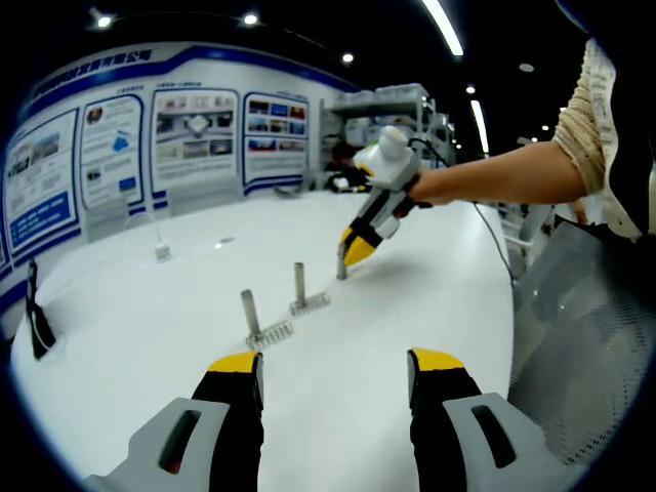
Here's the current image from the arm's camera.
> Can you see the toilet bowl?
No.
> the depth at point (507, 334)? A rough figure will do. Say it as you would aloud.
One hundred ninety-four millimetres.
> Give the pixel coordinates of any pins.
(248, 309)
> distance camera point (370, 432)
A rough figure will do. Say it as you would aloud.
One hundred nineteen millimetres.
